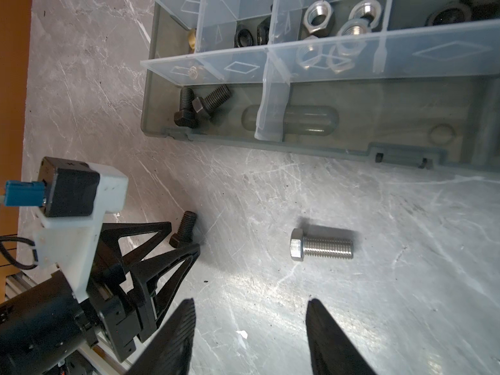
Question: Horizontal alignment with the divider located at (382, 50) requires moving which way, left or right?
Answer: Right.

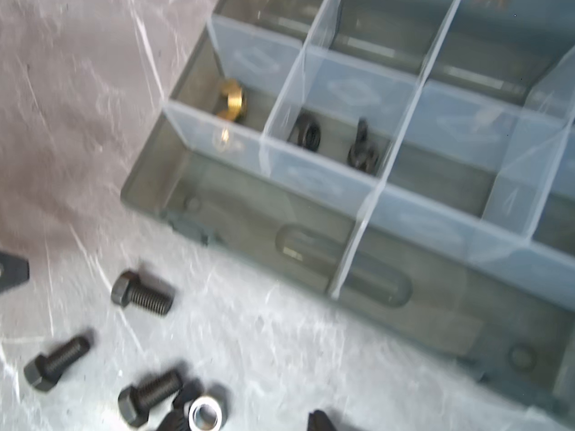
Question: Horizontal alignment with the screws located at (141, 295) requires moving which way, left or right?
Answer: Left.

